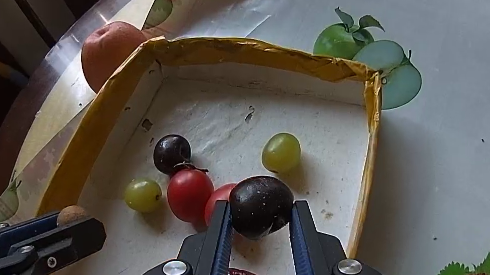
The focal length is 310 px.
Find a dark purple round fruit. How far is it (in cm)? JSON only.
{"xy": [260, 202], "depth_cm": 11.2}
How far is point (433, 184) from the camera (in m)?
0.169
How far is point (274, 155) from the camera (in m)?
0.182
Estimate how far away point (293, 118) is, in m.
0.213
